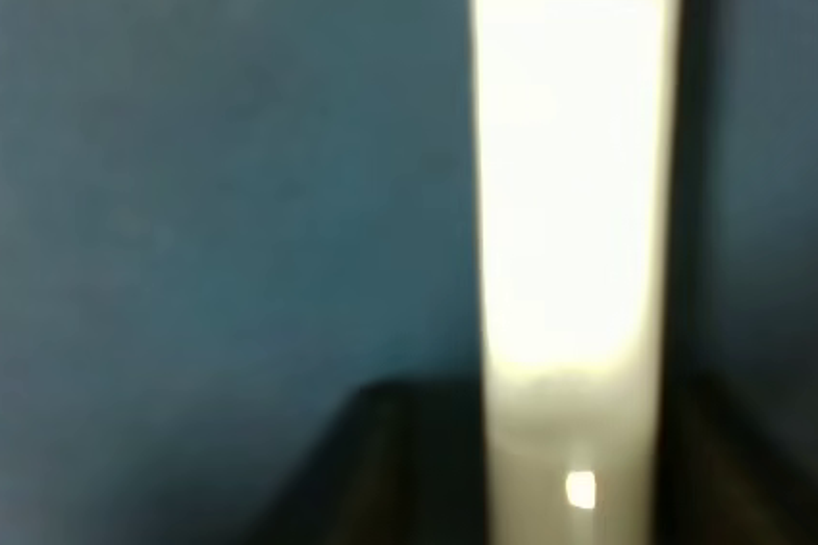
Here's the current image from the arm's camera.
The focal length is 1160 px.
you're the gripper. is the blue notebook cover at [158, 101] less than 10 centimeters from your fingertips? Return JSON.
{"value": true}

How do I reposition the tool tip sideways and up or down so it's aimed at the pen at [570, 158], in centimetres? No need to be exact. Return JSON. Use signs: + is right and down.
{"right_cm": 0, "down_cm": -4}

